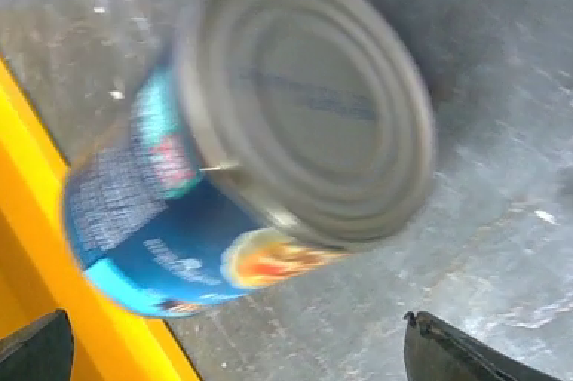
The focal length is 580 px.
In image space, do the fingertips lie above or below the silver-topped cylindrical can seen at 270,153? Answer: Below
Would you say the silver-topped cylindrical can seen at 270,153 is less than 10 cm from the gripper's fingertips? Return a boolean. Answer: True
